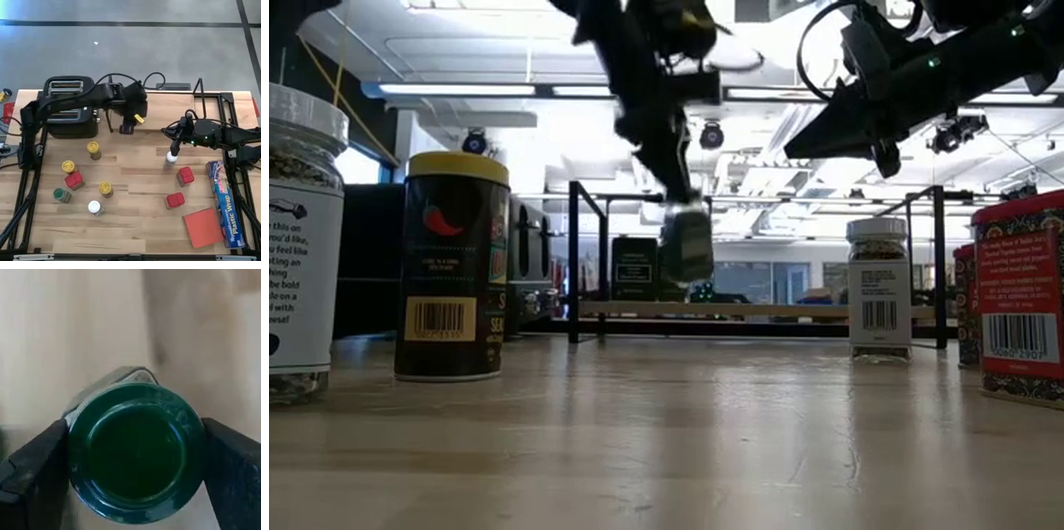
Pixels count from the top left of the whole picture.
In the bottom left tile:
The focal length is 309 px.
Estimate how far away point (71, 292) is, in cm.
24.6
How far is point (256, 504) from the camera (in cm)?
6.8
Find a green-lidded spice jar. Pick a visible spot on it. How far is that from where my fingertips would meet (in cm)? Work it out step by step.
Where the fingertips would meet: at (138, 433), depth ≈ 11.0 cm
Green-lidded spice jar: at (134, 450), depth ≈ 8.9 cm
Ahead = object depth − fingertip depth = 8.9 − 11.0 = -2.1 cm
Right of the fingertips ≈ -0.3 cm
Down from the fingertips ≈ 0.2 cm
Distance = √(ahead² + right² + down²) = √((-2.1)² + (-0.3)² + 0.2²) = 2.1 cm
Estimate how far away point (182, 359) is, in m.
0.265
